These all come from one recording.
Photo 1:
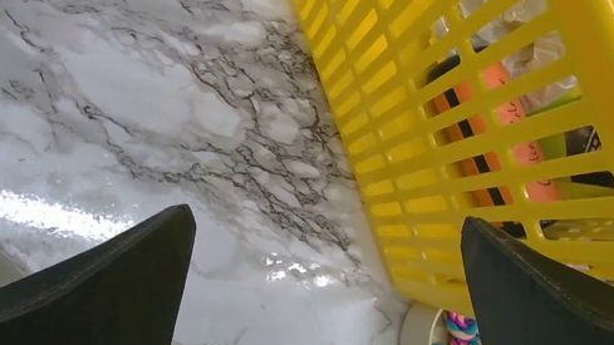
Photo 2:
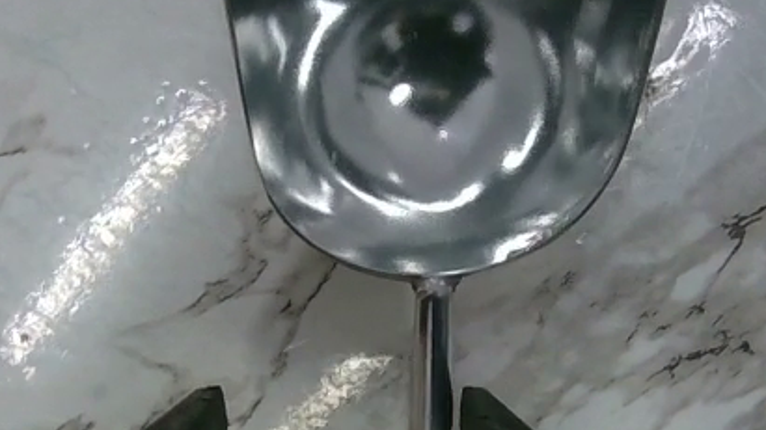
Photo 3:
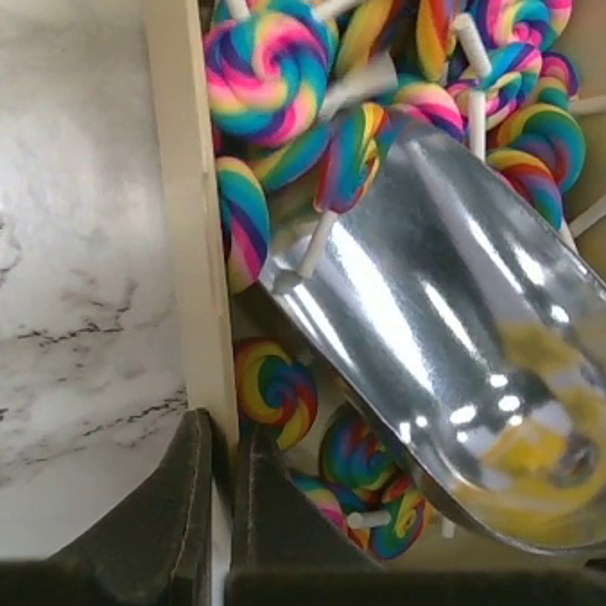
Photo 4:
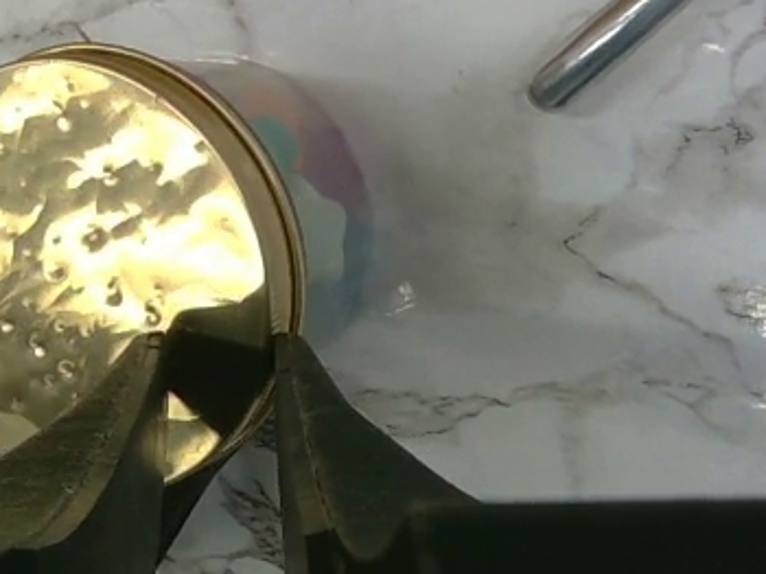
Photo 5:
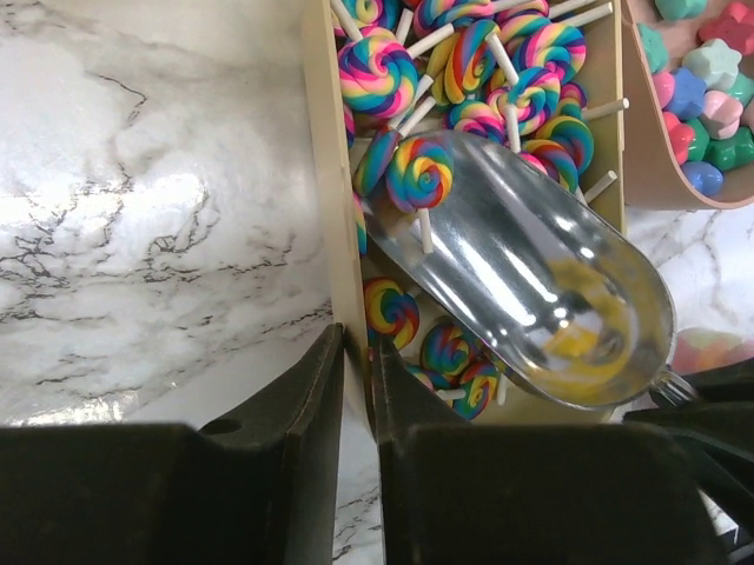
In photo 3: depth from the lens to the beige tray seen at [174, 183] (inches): 5.6
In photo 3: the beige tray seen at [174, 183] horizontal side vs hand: left
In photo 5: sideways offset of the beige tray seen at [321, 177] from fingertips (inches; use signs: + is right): -0.5
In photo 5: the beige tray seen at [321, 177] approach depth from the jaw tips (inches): 1.6
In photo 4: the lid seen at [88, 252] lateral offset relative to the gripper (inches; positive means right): -0.9
